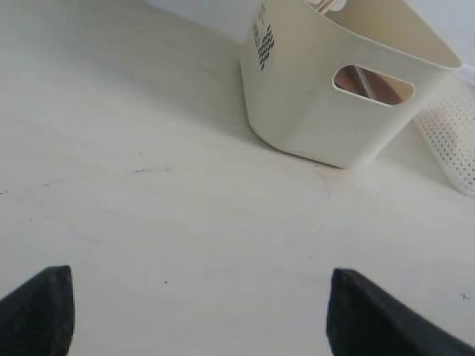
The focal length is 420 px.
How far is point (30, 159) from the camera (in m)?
0.330
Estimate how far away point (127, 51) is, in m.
0.501
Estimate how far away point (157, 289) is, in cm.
28.5
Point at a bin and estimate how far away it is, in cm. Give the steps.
Position in the image: (313, 111)
Edges: (242, 84), (446, 84)
Apparent size = 446 - 242 = 204 px
Physical size ≈ 21.3 cm
Depth = focal length · physical size / apparent size = 420 · 21.3 / 204 = 43.9 cm
